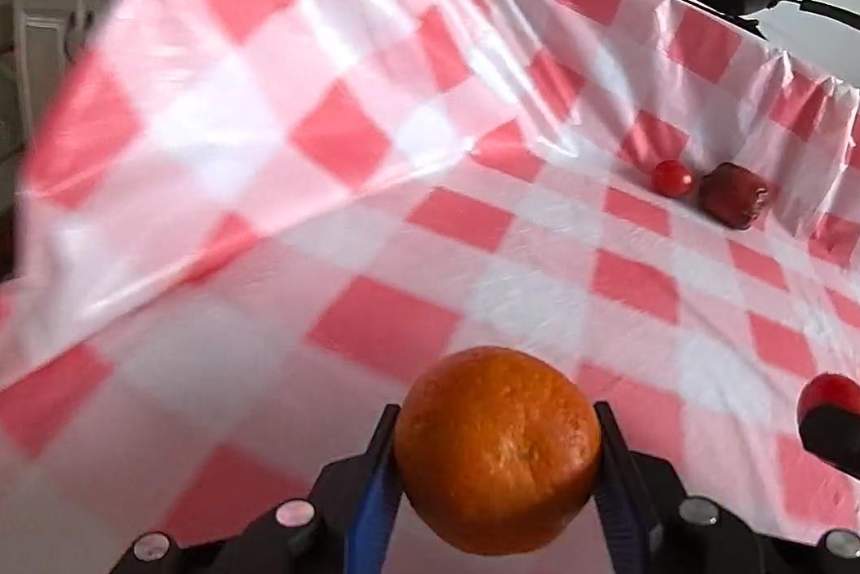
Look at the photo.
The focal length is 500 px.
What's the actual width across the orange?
about 0.040 metres
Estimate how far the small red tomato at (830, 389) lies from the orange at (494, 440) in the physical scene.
about 0.137 metres
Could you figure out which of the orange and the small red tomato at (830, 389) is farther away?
the small red tomato
